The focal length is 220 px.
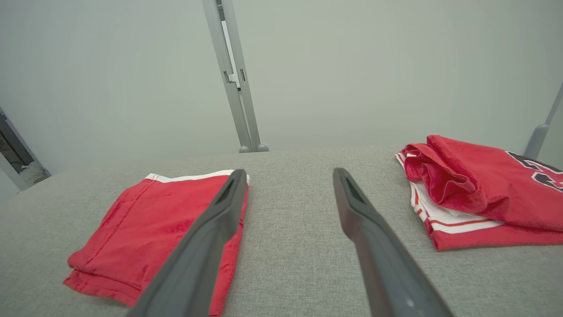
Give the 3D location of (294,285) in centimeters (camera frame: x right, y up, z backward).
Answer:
(1.2, -12.1, -20.4)

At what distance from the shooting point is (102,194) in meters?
0.384

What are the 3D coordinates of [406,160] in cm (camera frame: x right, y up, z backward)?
(17.1, -0.5, -30.0)

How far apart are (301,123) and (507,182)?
561mm

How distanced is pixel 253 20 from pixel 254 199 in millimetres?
532

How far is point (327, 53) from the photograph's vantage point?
62.5 cm

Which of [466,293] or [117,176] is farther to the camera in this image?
[117,176]

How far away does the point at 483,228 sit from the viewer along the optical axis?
217 millimetres

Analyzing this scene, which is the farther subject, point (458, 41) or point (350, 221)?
point (458, 41)

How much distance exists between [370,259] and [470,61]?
79.5cm

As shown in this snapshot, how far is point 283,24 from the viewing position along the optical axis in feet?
1.968

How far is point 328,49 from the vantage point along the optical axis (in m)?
0.620

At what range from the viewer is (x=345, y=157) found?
39.9 centimetres

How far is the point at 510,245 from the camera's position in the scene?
8.12 inches

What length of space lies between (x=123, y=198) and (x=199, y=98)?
1.759ft

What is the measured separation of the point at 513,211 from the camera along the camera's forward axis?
0.212 m

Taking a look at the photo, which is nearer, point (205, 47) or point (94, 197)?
point (94, 197)
